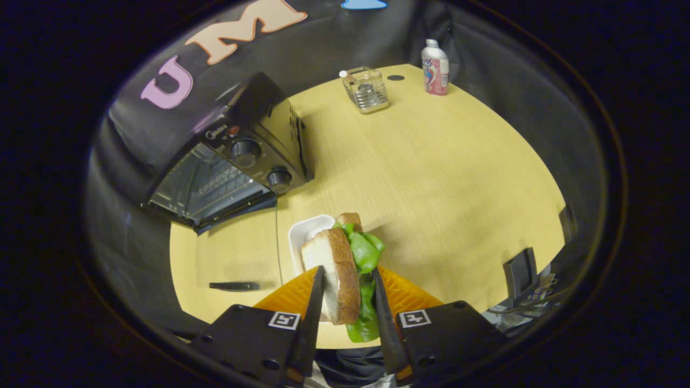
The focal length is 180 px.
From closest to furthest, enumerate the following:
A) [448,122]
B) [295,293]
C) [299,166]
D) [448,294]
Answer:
[295,293] < [448,294] < [299,166] < [448,122]

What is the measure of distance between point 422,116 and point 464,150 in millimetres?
130

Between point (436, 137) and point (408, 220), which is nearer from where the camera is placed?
point (408, 220)

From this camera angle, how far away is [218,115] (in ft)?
0.436

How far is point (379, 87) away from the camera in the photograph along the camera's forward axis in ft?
1.009

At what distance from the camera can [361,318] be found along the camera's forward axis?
106mm

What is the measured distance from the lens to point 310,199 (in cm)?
30.6

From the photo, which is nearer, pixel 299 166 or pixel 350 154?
pixel 299 166

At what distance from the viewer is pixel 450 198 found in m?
0.248

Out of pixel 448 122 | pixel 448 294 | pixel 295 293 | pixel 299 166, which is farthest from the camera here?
pixel 448 122

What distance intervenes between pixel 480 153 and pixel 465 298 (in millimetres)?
298

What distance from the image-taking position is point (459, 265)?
0.202 meters

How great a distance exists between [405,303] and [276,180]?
0.792ft

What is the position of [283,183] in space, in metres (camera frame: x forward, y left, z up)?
(0.256, 0.101, 0.031)

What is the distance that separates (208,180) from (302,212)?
320 millimetres

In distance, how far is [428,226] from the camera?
9.43 inches

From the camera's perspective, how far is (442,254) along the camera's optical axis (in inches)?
8.56

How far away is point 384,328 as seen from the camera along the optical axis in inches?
2.55

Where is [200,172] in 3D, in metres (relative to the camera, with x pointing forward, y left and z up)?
(0.363, 0.422, 0.093)

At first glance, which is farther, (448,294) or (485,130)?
(485,130)

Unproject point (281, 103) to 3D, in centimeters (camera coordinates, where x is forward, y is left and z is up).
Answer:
(27.3, 13.0, 21.6)

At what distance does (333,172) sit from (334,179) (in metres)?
0.018

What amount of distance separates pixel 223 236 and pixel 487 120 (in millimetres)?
705
